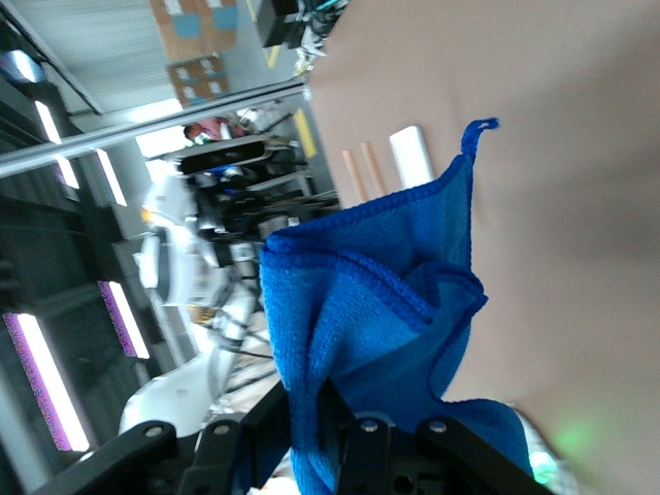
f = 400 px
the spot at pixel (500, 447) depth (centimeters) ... 14
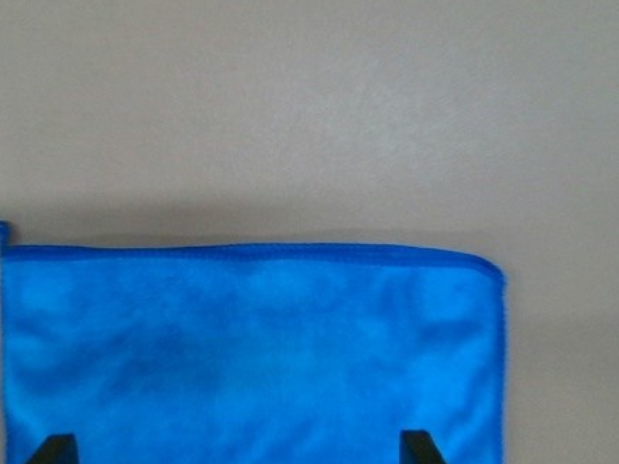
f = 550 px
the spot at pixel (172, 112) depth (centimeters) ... 30
